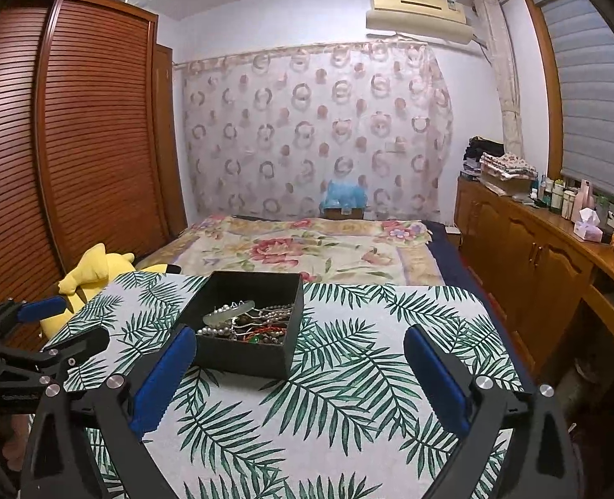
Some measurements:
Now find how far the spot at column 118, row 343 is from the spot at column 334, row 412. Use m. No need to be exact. ~0.31 m
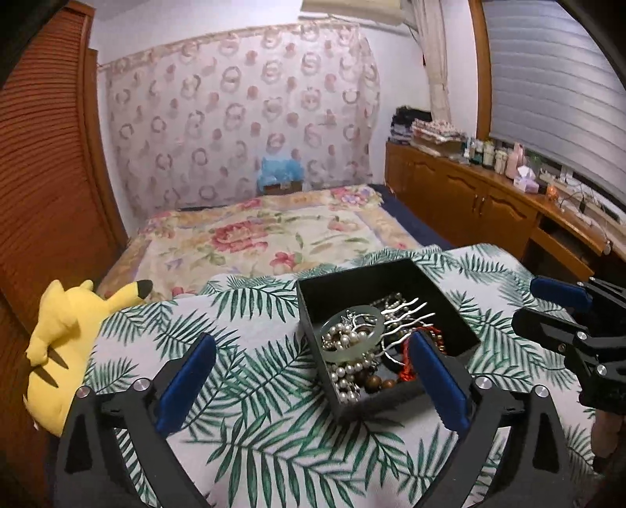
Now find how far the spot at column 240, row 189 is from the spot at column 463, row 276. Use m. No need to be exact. ~1.93 m
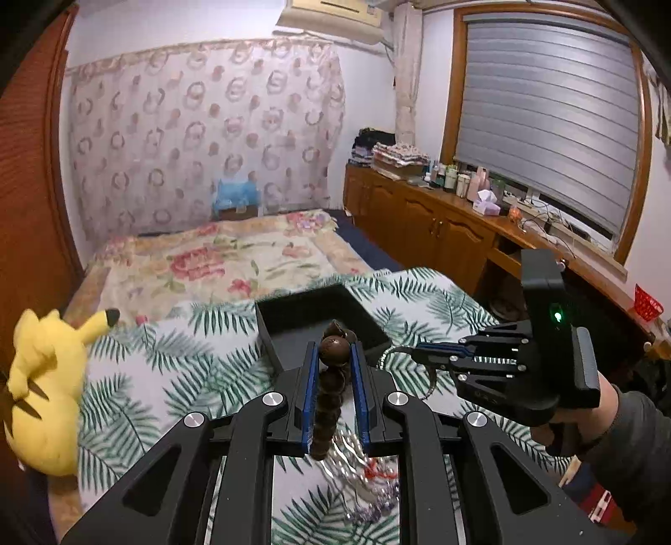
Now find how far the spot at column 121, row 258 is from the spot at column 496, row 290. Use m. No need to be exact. ~2.14 m
